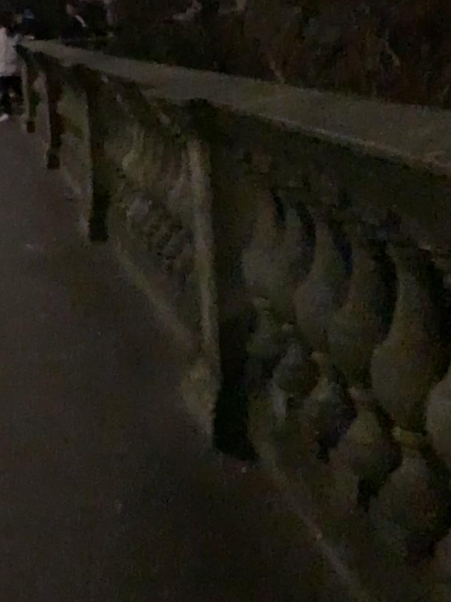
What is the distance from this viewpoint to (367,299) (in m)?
2.36

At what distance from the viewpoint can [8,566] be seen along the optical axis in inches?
100

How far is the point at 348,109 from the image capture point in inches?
80.9

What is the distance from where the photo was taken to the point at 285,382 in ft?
9.50

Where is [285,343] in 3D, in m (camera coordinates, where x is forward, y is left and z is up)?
(2.89, -0.16, -0.11)

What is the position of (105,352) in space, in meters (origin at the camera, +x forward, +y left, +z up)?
(4.04, 0.46, -0.20)

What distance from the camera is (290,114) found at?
219 cm

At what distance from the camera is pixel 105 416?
3428 mm

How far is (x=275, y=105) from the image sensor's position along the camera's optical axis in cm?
233

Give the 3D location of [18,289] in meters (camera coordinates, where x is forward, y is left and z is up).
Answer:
(4.97, 0.99, 0.05)

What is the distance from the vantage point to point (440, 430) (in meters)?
2.03

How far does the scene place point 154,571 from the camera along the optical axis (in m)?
2.50
